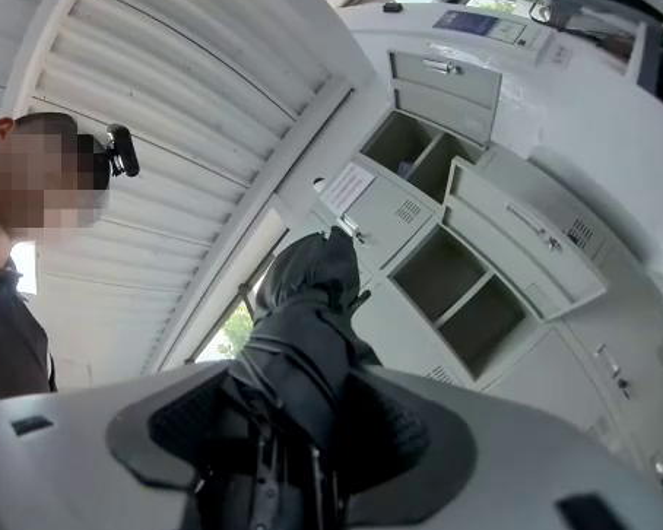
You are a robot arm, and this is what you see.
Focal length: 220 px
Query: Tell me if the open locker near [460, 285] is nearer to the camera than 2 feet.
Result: no
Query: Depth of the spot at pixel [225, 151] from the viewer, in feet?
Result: 4.7 feet
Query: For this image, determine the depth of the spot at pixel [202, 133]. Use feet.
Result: 4.1 feet
